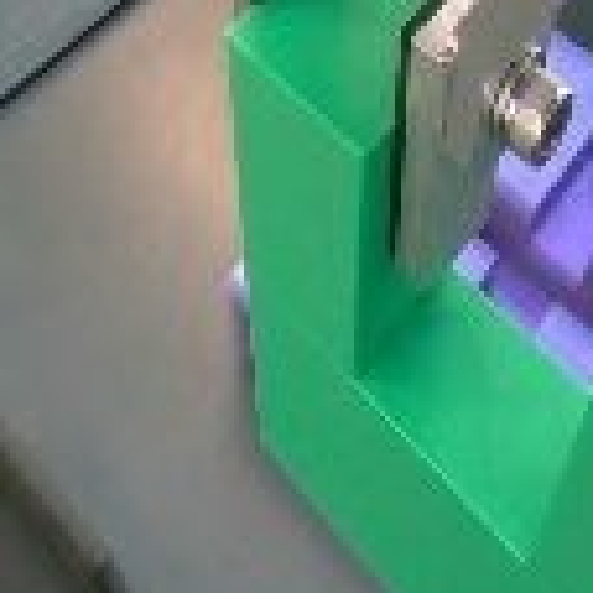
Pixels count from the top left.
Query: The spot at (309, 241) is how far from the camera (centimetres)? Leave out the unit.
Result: 13.8
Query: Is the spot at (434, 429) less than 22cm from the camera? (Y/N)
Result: Y
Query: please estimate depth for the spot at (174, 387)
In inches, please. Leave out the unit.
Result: 17.8
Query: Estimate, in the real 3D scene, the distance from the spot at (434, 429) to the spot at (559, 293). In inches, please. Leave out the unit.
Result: 12.6
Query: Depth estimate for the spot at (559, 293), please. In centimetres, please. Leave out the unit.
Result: 44.1
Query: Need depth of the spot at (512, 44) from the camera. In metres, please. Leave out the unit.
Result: 0.108
